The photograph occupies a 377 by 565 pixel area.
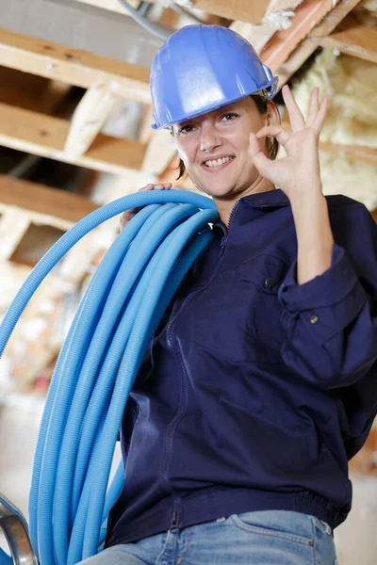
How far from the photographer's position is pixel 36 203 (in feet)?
12.1

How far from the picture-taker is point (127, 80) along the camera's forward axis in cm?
262

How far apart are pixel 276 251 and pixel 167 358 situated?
272mm

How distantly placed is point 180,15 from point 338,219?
1529 mm

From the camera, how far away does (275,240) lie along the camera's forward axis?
4.50 ft

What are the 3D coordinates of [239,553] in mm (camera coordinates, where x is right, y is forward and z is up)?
(75, 1198, -396)

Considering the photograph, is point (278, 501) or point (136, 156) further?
point (136, 156)

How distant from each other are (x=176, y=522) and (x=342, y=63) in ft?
5.82

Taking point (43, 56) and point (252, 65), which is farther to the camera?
point (43, 56)

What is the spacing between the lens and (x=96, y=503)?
4.66 ft

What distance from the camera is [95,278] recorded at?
1555mm

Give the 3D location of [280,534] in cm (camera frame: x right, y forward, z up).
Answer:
(13, 120, -37)

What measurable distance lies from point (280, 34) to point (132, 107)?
139cm

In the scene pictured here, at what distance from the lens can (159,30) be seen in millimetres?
2379

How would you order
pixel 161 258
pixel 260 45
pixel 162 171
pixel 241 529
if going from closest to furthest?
1. pixel 241 529
2. pixel 161 258
3. pixel 260 45
4. pixel 162 171

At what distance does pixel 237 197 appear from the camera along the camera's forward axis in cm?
160

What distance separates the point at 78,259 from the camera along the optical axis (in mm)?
4117

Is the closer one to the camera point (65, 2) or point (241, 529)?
point (241, 529)

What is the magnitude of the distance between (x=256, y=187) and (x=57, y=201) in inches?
89.4

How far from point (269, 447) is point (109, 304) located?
445 mm

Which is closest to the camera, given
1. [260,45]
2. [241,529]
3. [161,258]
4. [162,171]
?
[241,529]

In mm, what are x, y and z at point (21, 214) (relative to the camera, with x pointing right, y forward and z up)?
(-755, 3705, 309)

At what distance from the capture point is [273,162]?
127 centimetres
